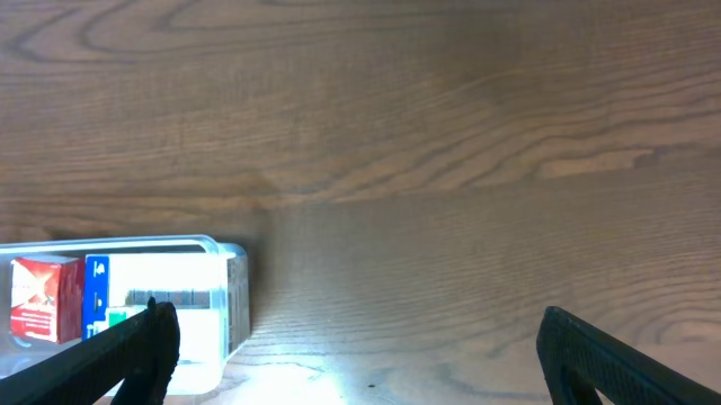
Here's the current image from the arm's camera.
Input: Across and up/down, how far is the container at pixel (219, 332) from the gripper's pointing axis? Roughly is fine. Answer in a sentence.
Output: To center the container at pixel (219, 332) on the tool axis, the gripper moves 13cm to the left and 18cm down.
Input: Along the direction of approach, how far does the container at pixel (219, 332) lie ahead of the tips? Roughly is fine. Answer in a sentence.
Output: The along-axis distance from the fingertips to the container at pixel (219, 332) works out to 18cm.
